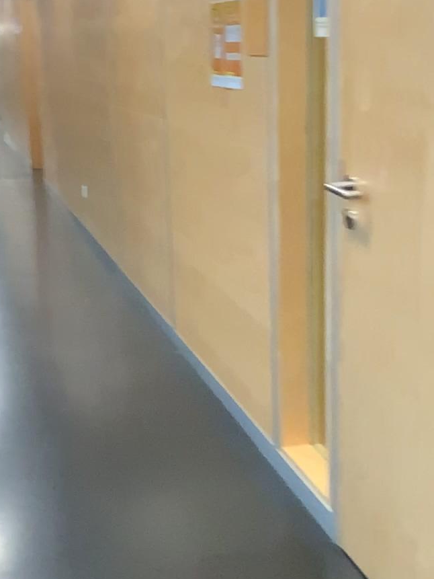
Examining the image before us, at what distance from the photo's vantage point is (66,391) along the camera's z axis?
4.41m

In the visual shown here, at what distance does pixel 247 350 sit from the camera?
12.5 feet

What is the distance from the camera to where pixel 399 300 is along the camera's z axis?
2545mm

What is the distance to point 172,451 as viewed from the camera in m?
3.77

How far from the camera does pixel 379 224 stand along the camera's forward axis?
2631mm

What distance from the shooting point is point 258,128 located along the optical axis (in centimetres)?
353

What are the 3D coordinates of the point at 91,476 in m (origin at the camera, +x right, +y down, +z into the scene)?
(-0.42, 0.63, 3.57)

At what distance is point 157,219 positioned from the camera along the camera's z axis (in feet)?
16.4

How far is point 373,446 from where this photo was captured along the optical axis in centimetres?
277

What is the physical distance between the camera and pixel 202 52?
4.08m
